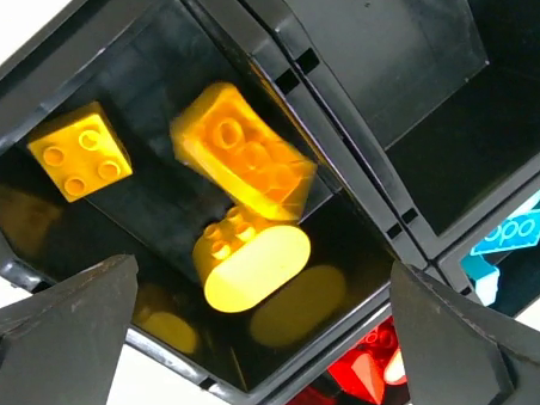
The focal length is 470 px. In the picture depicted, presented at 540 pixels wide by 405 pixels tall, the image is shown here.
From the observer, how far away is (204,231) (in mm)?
253

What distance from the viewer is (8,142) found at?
0.173 metres

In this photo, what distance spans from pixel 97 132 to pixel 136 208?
0.055m

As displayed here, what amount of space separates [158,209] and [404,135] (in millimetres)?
150

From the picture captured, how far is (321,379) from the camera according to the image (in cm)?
35.6

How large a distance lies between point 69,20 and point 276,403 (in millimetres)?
196

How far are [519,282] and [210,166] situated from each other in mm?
276

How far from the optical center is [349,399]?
0.370 m

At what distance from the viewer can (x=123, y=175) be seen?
0.215 m

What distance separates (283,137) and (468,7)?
12.6 centimetres

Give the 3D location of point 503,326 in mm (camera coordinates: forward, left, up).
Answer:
(88, -45, -24)

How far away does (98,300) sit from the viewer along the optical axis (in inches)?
4.78

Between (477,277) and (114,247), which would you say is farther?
(477,277)

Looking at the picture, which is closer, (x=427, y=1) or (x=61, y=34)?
(x=61, y=34)

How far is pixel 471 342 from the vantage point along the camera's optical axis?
0.085 meters

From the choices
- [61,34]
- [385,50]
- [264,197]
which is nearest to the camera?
[61,34]

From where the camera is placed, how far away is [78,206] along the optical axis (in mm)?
226

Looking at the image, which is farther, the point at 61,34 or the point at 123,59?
the point at 123,59

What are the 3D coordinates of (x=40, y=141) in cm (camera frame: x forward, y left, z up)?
(20.0, 9.7, 2.6)

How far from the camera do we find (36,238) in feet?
0.582

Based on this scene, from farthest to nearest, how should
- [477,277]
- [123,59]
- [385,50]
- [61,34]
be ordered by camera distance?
[477,277]
[385,50]
[123,59]
[61,34]

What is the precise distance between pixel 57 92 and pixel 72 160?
4.2 cm

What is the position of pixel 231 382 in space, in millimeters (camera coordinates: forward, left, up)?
(225, 19, -88)
